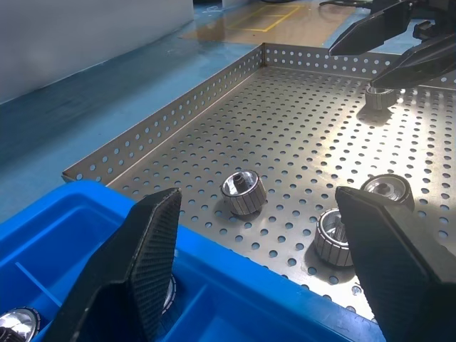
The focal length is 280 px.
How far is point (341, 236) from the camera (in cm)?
19.9
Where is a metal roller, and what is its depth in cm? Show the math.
Pixel: (243, 189)
Opposite edges: (236, 173), (251, 212)
Span in pixels = sqrt((251 - 236)^2 + (212 - 173)^2) = 42 px
True span ≈ 3.6 cm
Distance = focal length * true span / span in pixels = 280 * 3.6 / 42 = 24.0 cm
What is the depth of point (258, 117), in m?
0.367
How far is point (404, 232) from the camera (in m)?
0.068
